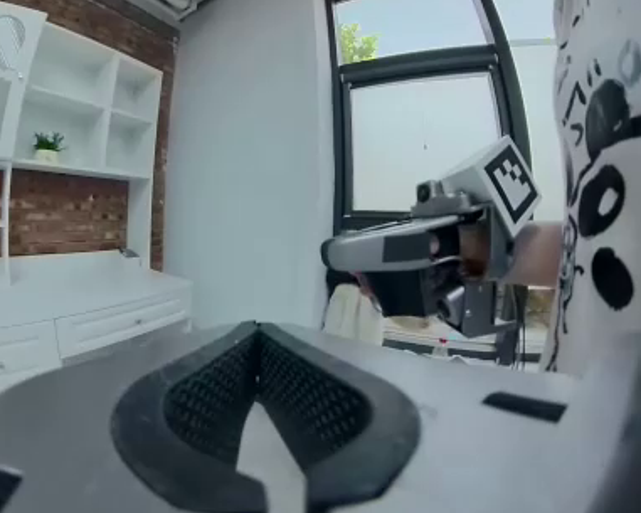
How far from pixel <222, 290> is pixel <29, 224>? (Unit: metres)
1.108
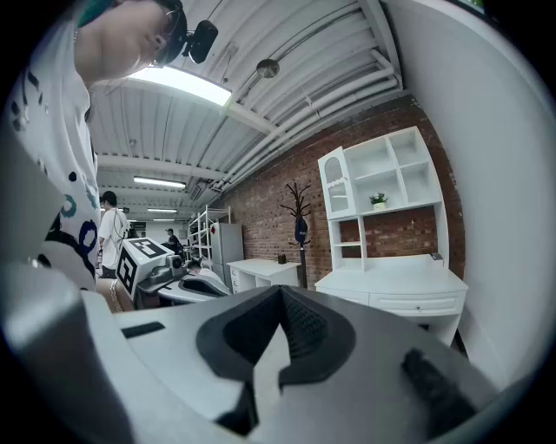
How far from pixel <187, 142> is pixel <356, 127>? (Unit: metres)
2.755
